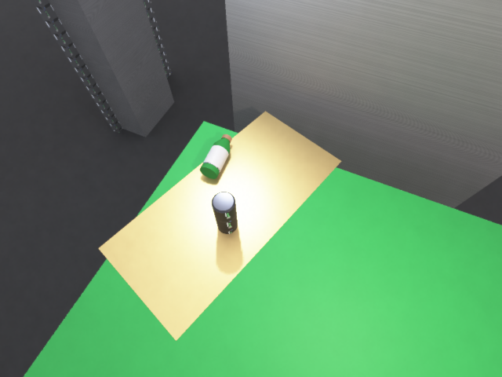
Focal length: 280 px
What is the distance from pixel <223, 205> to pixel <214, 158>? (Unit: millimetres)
205mm
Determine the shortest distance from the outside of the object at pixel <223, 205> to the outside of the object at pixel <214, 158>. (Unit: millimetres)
110mm
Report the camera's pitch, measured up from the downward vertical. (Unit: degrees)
30°
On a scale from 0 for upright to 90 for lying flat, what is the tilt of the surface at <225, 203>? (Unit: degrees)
90°
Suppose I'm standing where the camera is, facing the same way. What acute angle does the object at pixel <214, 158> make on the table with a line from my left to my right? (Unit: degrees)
69°
